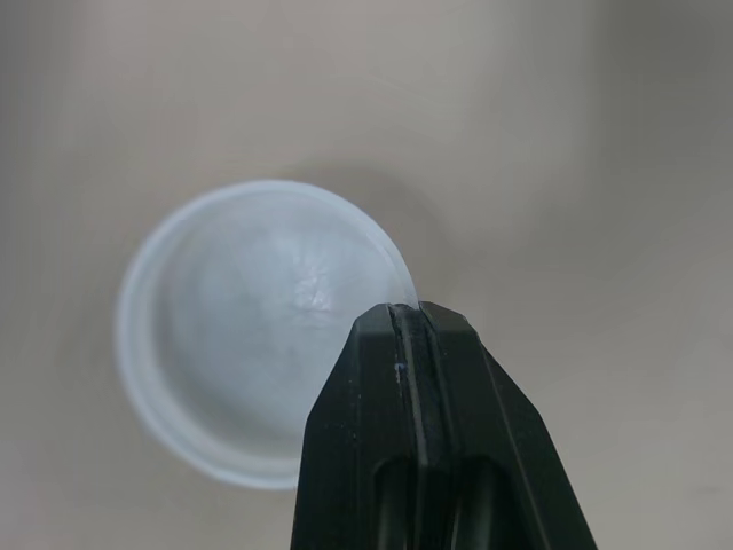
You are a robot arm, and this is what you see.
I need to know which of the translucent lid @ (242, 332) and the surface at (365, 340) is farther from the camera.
translucent lid @ (242, 332)

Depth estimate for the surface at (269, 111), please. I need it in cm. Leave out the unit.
10.3

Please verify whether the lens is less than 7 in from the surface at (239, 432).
yes

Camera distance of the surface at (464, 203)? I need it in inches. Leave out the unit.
4.2

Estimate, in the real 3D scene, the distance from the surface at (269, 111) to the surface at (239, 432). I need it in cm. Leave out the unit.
7.3

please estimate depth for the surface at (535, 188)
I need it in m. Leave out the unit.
0.108

